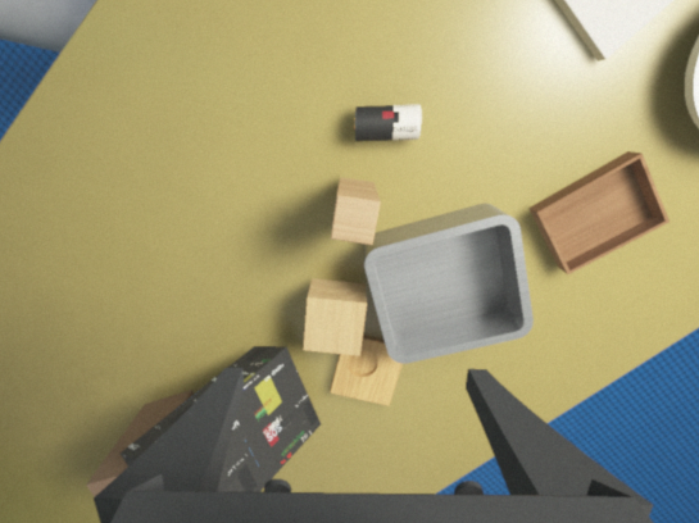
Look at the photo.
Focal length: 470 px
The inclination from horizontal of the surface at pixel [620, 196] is 0 deg.
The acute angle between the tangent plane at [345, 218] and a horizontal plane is 0 deg.
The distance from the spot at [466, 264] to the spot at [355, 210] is 15.1 centimeters.
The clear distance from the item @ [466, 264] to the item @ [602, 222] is 2.4 centimeters.
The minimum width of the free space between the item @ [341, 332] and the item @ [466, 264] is 0.6 centimeters.
